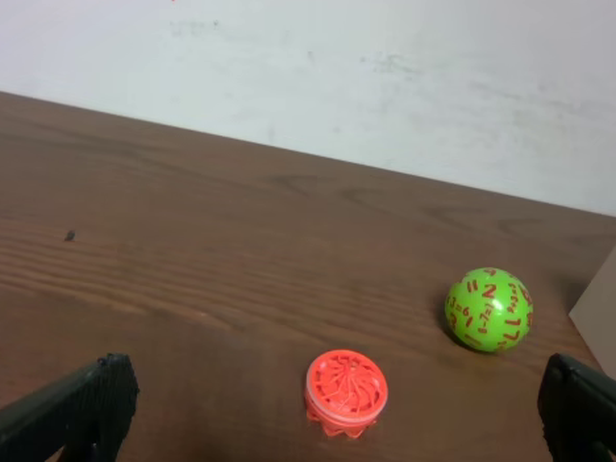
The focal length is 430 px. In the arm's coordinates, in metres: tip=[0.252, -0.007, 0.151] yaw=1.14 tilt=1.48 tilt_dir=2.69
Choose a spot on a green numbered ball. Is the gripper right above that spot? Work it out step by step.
Green numbered ball: at (490, 302)
Spot straight below the gripper: below the image
Offset right in the image ≈ 0.144 m
Offset up in the image ≈ 0.177 m
Image right, in the arm's axes = (cos(yaw), sin(yaw)) = (cos(1.14), sin(1.14)) = (0.418, 0.909)
Image up, in the arm's axes = (-sin(yaw), cos(yaw)) = (-0.909, 0.418)
Move = offset right * image right + offset up * image up = 0.144 * (0.418, 0.909) + 0.177 * (-0.909, 0.418) = (-0.101, 0.205) m
Target = tip + move = (0.252, -0.007) + (-0.101, 0.205) = (0.151, 0.198) m
Length of the move = sqrt((-0.101)^2 + 0.205^2) = 0.229 m
Lined up (within 0.02 m)? 0.229 >= 0.02, so no
